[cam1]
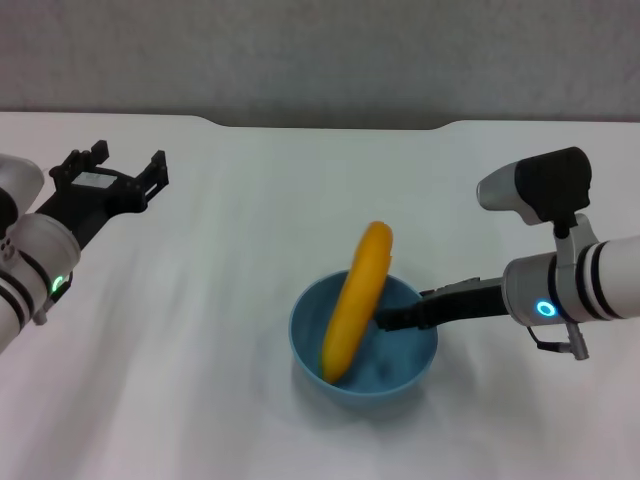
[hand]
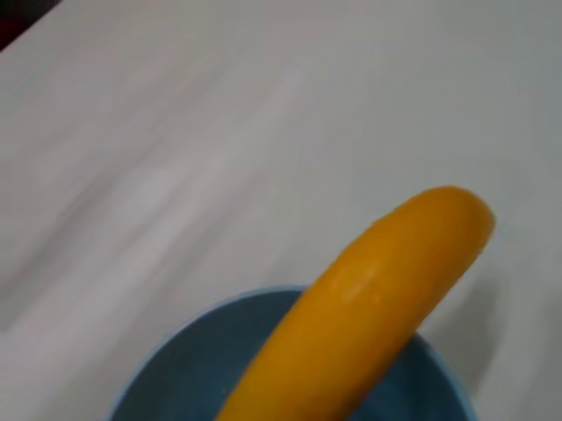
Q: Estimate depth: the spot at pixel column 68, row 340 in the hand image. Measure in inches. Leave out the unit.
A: 12.8
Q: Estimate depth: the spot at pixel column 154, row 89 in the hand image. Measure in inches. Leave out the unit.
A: 18.0
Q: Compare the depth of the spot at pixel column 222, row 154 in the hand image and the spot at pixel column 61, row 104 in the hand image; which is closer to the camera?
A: spot at pixel column 222, row 154 in the hand image
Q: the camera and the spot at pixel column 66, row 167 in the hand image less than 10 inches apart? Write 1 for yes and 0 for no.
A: 0
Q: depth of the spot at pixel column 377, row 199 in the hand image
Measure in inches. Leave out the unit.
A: 12.8
